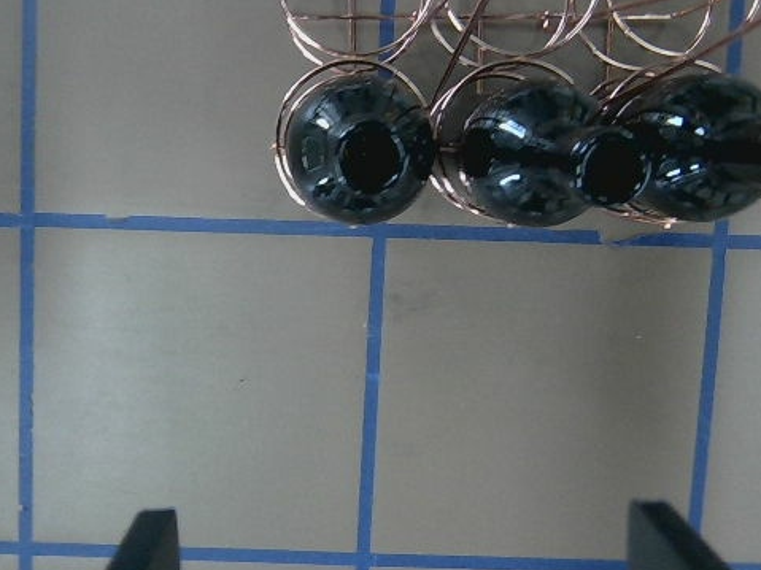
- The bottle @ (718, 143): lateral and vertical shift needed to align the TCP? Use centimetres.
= 14.9 right, then 9.0 up
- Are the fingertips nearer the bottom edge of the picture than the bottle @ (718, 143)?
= yes
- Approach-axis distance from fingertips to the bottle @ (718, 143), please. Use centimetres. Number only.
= 16.3
